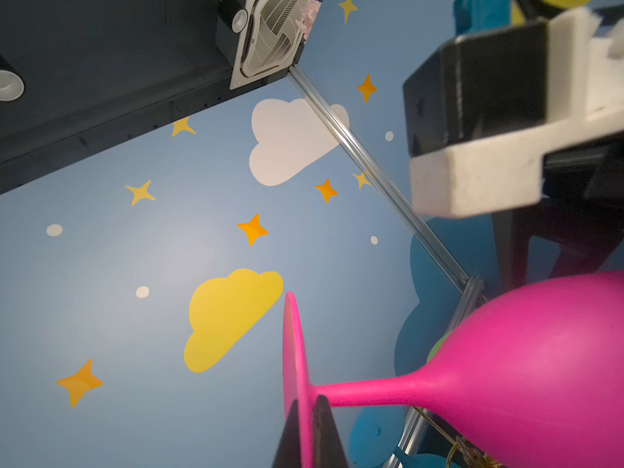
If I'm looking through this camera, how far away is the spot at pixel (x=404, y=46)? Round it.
I'd estimate 26 inches.

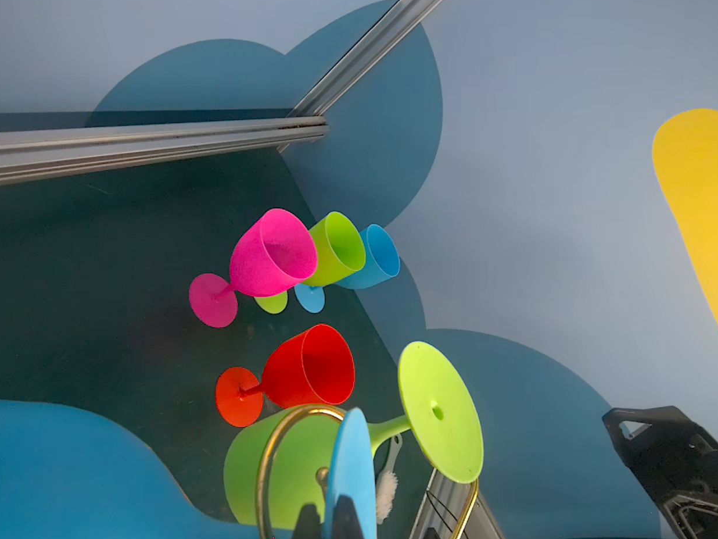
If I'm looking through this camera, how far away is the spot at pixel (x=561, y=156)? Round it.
I'd estimate 25 inches.

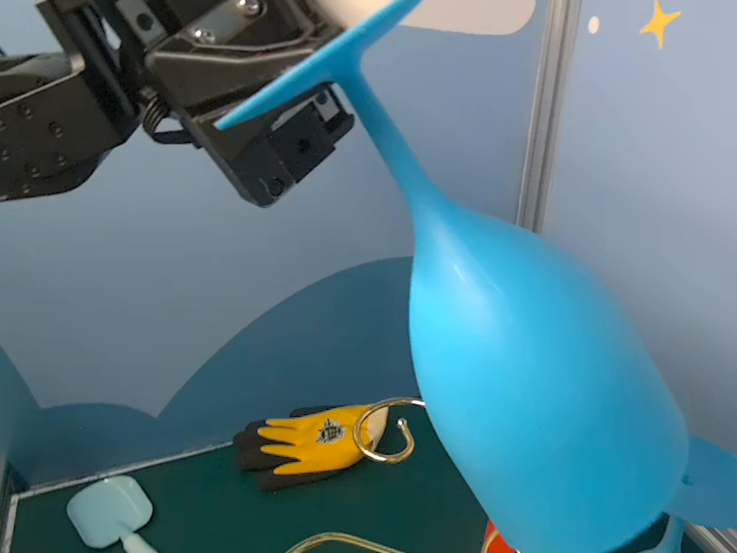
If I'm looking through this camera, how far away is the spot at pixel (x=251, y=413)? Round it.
I'd estimate 36 inches.

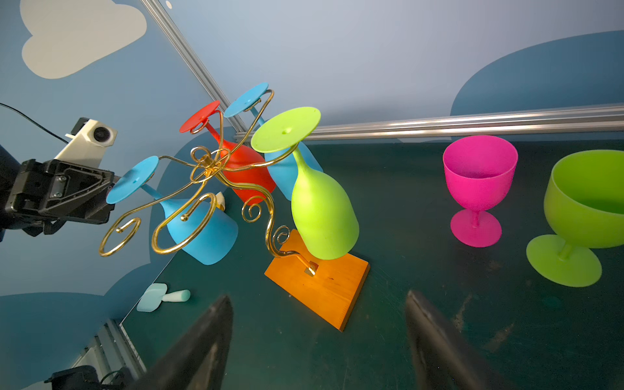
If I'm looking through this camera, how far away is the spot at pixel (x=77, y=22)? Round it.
I'd estimate 23 inches.

